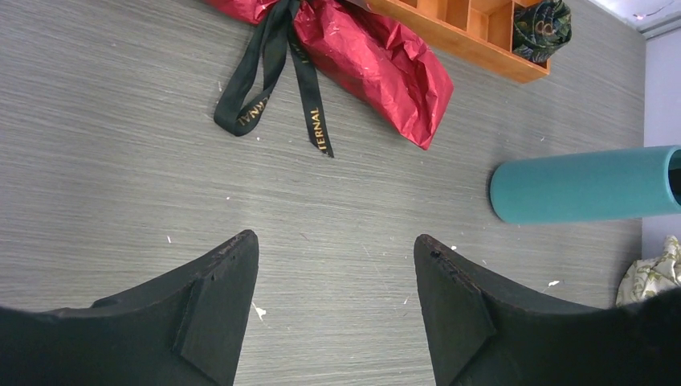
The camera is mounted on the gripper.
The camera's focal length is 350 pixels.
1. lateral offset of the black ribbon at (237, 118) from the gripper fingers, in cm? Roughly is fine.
11 centimetres to the left
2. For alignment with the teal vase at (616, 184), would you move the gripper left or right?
right
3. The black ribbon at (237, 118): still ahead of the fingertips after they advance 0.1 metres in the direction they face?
yes
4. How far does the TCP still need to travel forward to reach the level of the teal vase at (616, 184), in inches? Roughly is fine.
7 inches
